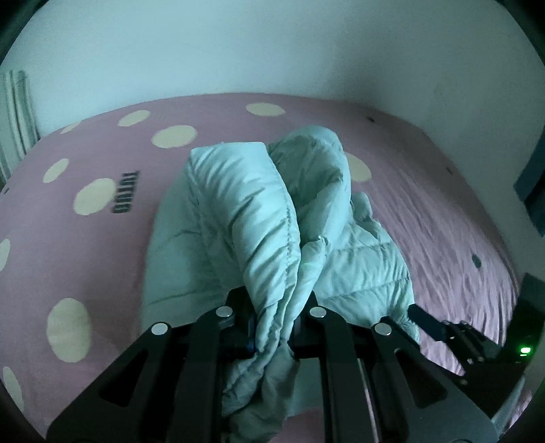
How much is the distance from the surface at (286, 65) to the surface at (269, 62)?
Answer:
roughly 56 millimeters
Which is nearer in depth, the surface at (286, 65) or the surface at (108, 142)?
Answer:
the surface at (108, 142)
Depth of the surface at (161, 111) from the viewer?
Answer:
roughly 480 millimeters
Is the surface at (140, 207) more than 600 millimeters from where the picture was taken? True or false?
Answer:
false
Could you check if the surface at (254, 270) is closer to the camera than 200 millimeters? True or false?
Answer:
true
